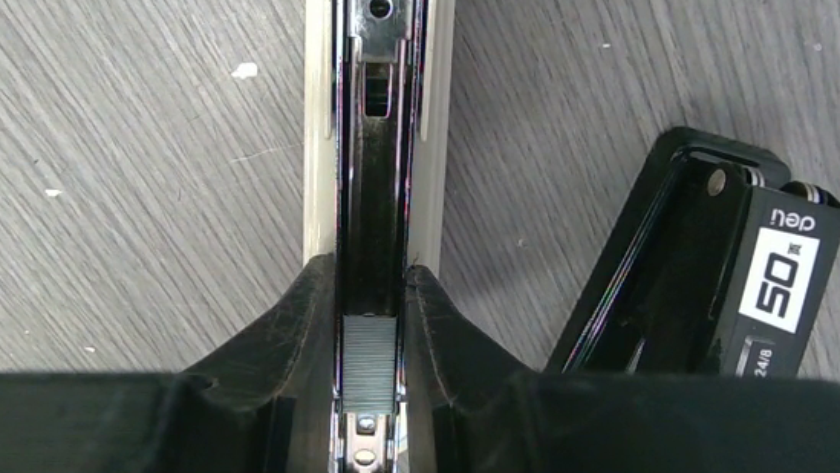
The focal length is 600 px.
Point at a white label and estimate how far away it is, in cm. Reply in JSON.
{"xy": [782, 264], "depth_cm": 11.9}
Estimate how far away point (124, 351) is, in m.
0.174
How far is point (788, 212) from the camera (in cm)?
11.8
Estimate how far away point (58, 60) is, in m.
0.141
